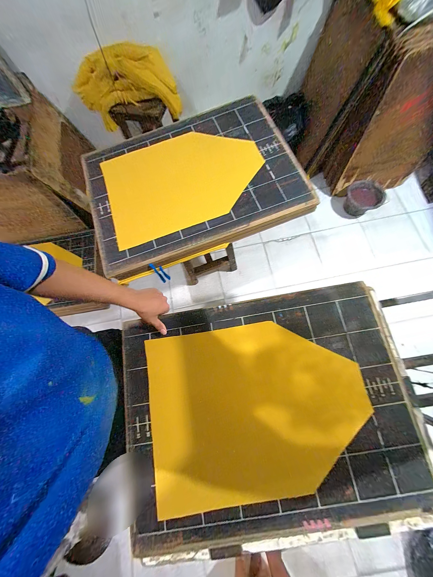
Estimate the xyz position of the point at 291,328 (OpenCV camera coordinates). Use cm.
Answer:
(23.2, 12.3, 56.4)

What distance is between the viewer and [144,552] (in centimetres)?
46.7

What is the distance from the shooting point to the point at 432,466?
0.461 m

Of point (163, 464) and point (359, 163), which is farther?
point (359, 163)

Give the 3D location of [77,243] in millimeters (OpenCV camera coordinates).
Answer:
(-1049, -339, 1377)

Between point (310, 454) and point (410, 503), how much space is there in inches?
9.78

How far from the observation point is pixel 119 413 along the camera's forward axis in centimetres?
52.7

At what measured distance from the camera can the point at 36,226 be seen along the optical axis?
131.8 centimetres

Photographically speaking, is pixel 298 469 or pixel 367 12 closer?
pixel 298 469

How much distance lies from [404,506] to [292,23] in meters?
2.877

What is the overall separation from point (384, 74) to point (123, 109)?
1570 mm

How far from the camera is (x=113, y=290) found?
45.2 centimetres

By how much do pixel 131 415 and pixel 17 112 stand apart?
169.5 cm

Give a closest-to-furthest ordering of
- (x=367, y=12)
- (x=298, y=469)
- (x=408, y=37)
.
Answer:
(x=298, y=469) → (x=408, y=37) → (x=367, y=12)

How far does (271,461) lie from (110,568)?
164.2 cm

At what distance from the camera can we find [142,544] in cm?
47.3

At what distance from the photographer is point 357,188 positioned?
4.943 ft

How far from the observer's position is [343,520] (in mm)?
454

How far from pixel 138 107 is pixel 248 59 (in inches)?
48.42

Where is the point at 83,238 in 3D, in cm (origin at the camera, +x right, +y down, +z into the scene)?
(-101.5, -38.4, 139.2)

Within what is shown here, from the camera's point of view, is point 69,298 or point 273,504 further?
point 273,504

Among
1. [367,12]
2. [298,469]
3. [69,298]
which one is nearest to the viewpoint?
[69,298]

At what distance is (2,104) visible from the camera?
1011 mm
